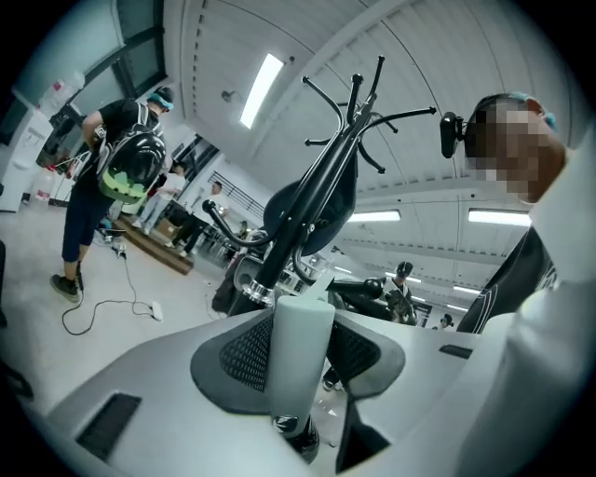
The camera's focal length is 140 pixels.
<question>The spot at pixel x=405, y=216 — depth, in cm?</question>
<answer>Roughly 222.4 centimetres.</answer>
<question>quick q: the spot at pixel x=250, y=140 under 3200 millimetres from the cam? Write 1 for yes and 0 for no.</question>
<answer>1</answer>
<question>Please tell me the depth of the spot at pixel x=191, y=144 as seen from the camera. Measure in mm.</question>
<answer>It's 3478 millimetres away.</answer>
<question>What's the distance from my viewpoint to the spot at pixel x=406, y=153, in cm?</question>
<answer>The camera is 131.3 centimetres from the spot at pixel x=406, y=153.</answer>
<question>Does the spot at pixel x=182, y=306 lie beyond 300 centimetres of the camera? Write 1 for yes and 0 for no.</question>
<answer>0</answer>
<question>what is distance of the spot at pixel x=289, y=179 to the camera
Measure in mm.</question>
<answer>About 3164 millimetres from the camera.</answer>
